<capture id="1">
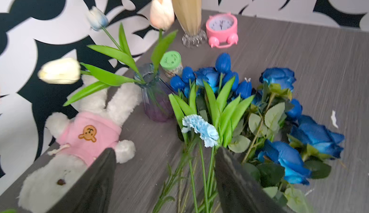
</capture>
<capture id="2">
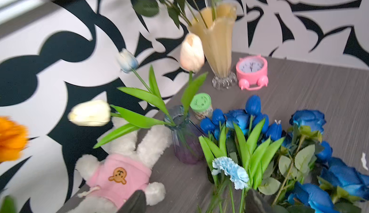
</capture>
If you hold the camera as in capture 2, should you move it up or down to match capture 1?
Down.

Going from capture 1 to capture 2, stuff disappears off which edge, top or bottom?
Bottom.

